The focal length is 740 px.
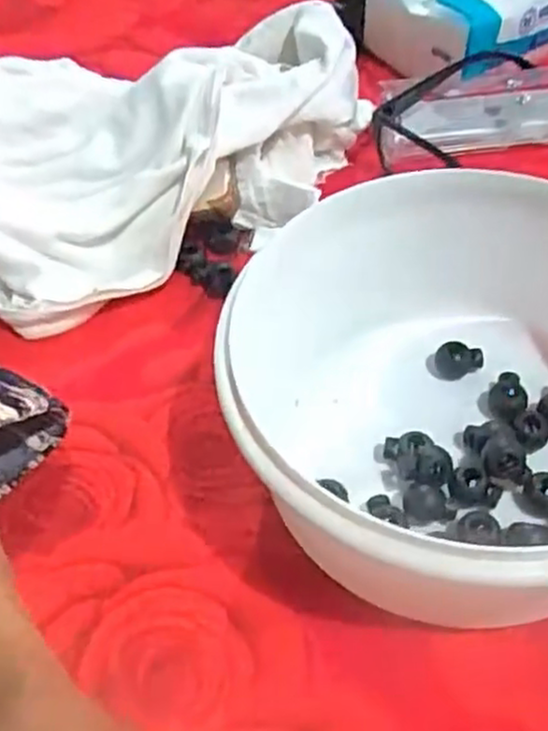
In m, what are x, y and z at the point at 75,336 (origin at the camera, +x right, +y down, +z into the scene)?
(-0.089, -0.013, 0.344)

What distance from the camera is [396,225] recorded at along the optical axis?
29.8cm

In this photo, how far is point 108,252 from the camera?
1.145 ft

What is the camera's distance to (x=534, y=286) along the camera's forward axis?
30.7 centimetres

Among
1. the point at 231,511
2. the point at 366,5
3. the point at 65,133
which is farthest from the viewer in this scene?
the point at 366,5

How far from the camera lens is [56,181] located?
0.37 m

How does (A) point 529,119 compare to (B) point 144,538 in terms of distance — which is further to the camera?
(A) point 529,119

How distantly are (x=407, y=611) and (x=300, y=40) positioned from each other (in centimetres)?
31.7

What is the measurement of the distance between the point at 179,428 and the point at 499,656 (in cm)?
15.1

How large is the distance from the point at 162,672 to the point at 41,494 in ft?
0.28

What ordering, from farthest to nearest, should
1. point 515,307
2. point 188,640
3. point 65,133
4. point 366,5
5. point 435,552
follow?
point 366,5 > point 65,133 > point 515,307 > point 188,640 > point 435,552

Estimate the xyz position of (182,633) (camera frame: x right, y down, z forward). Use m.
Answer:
(-0.030, 0.090, 0.252)

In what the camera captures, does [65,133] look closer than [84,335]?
No

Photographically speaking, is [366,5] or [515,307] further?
[366,5]

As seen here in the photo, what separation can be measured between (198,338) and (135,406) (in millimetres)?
44

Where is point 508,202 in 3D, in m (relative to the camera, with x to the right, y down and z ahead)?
(0.092, -0.064, 0.283)

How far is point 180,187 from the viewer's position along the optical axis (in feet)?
1.17

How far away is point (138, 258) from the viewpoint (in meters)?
0.35

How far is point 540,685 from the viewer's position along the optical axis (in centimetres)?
23.0

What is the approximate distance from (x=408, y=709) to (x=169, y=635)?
8.2 cm

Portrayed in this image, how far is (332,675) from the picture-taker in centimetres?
24.2

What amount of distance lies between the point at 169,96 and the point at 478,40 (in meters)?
0.19

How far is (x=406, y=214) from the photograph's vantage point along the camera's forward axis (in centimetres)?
29.4
